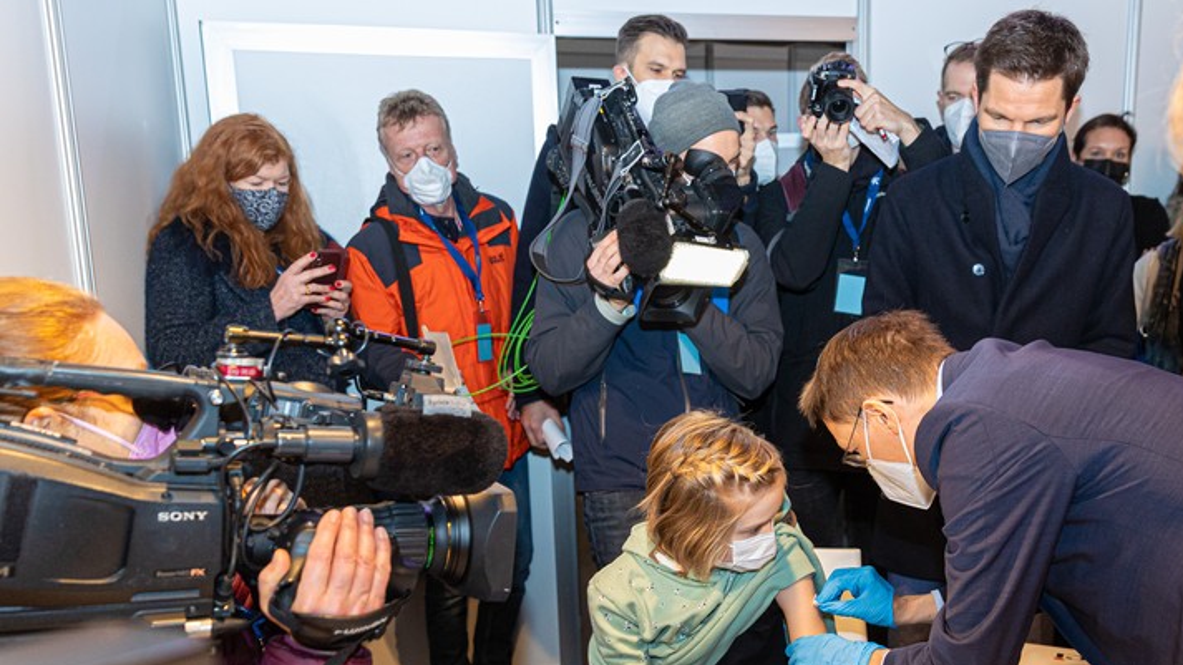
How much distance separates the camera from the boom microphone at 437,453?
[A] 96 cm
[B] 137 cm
[B] 137 cm
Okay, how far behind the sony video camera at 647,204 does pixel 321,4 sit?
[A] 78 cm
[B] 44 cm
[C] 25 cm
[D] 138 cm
[A] 78 cm
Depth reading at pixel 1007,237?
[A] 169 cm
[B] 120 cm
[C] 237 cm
[C] 237 cm
